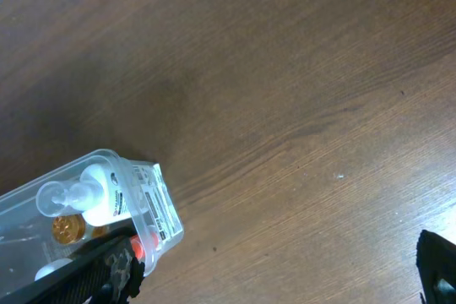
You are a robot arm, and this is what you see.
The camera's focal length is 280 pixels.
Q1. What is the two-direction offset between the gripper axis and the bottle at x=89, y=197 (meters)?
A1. The gripper should go 0.165 meters left and 0.074 meters down.

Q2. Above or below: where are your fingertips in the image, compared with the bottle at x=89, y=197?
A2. In the image, the fingertips are below the bottle at x=89, y=197.

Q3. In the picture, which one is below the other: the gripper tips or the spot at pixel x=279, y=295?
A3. The spot at pixel x=279, y=295 appears below the gripper tips in the picture.

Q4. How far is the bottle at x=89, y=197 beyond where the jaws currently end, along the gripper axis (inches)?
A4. It's 5.5 inches.

